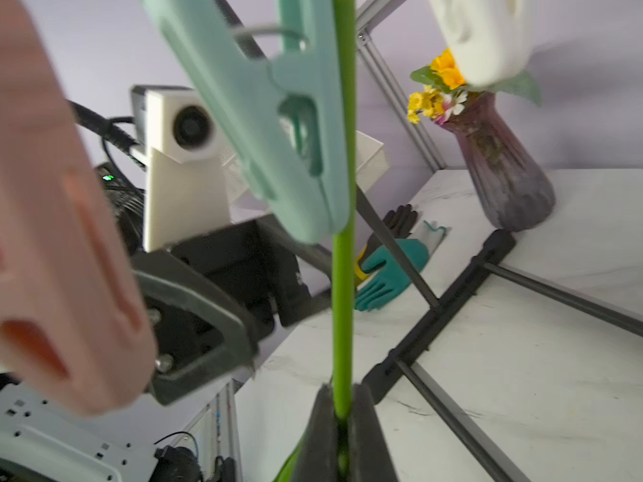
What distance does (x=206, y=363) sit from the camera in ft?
0.437

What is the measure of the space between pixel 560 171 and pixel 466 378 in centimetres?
36.6

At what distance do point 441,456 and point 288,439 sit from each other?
0.880 ft

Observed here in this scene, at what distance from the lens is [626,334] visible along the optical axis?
1.014ft

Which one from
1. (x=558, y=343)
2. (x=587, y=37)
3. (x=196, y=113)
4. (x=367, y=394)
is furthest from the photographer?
(x=587, y=37)

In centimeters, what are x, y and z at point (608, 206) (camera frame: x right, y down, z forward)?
(38.9, -4.4, 41.1)

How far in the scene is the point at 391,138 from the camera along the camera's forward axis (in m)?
0.802

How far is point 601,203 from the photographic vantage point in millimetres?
422

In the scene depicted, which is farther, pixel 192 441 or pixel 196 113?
pixel 192 441

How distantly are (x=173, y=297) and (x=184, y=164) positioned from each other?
7.3cm

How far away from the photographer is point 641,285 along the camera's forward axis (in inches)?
12.87

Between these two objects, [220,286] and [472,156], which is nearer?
[220,286]

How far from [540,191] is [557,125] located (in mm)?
133

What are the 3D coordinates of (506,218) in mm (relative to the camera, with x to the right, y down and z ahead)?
(289, -33, 485)

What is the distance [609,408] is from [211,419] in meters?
0.707

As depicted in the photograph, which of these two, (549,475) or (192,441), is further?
(192,441)

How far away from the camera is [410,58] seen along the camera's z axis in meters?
0.658

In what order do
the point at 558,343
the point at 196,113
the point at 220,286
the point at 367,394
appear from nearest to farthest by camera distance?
the point at 367,394 → the point at 196,113 → the point at 220,286 → the point at 558,343

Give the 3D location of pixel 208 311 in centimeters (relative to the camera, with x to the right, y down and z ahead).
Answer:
(-4.1, 2.3, 12.4)

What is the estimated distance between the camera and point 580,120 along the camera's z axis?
1.521 feet

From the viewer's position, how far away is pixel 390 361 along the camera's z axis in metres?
0.462

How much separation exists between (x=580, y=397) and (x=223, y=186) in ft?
1.207

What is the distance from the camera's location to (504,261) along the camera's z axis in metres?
0.472
